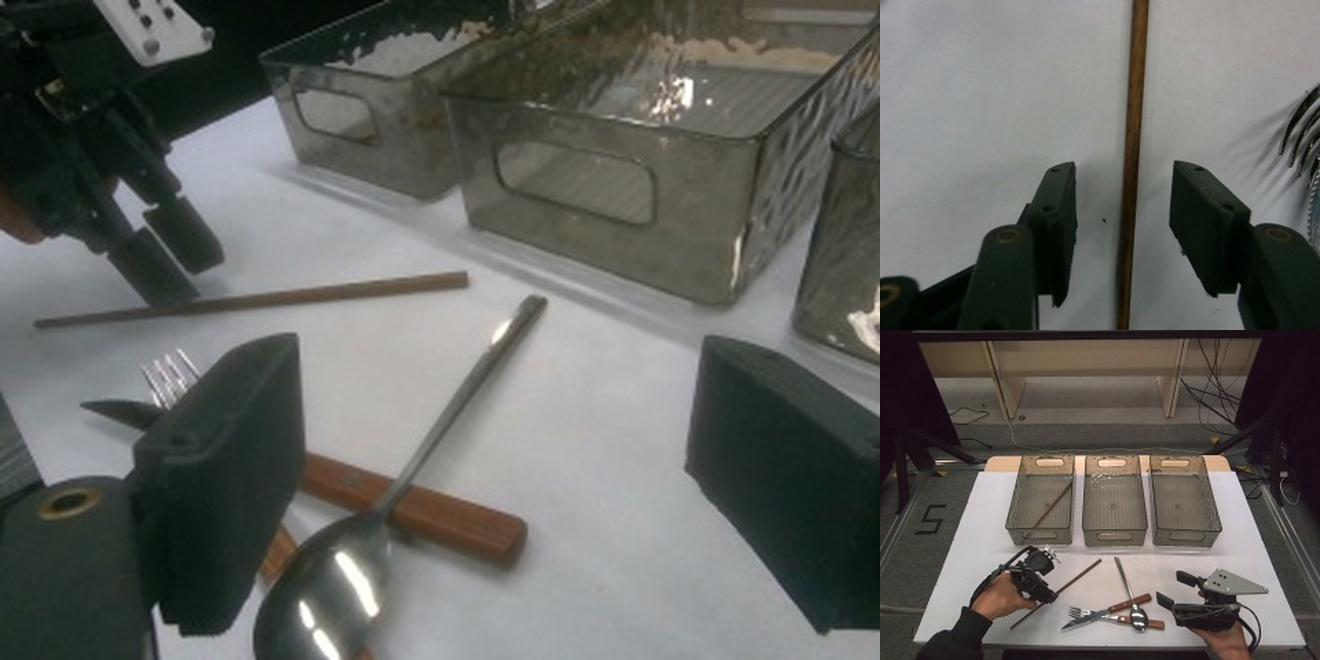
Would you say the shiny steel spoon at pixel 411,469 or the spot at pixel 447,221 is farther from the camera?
spot at pixel 447,221
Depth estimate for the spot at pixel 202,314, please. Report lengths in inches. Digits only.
13
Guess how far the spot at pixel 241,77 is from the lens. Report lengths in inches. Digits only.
43
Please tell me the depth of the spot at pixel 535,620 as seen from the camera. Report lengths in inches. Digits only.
7
